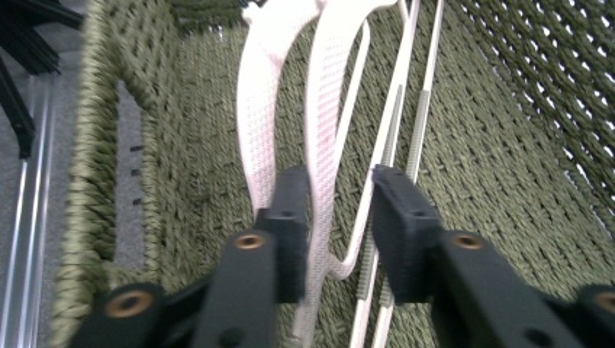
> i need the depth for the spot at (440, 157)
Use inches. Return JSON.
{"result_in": 8.7}
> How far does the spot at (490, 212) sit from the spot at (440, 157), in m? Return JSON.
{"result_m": 0.048}
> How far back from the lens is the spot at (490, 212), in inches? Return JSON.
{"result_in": 8.0}
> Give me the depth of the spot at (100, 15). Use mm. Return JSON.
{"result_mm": 119}
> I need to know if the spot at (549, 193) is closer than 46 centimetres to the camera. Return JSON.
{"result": true}
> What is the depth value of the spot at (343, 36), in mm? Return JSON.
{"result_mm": 86}
